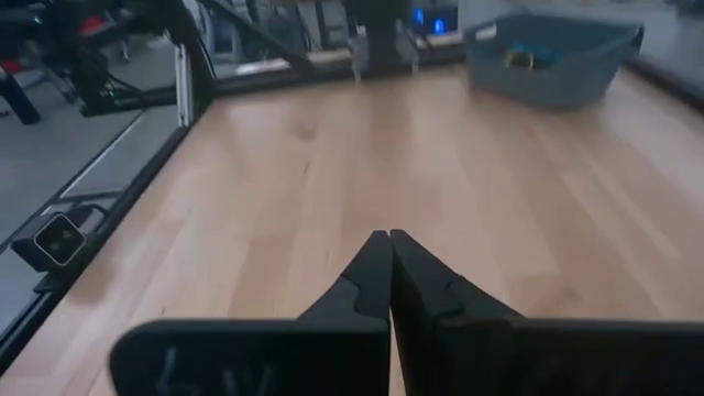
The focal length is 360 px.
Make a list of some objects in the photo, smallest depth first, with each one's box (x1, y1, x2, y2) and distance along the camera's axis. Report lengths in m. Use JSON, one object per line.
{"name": "small black camera", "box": [11, 212, 87, 273], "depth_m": 0.360}
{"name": "gray plastic basket", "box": [464, 13, 644, 109], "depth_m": 0.417}

